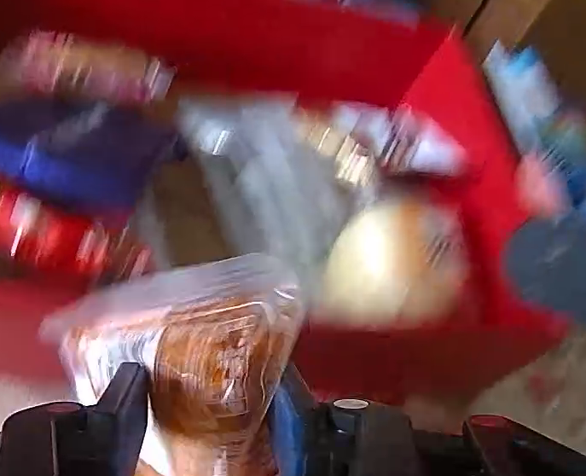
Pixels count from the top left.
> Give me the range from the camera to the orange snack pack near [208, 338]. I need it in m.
0.133 m
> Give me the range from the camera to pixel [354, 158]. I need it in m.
0.303 m
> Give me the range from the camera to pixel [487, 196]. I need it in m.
0.303 m
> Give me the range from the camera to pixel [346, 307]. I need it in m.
0.261 m
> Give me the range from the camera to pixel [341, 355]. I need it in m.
0.214 m
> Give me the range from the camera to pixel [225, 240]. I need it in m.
0.279 m
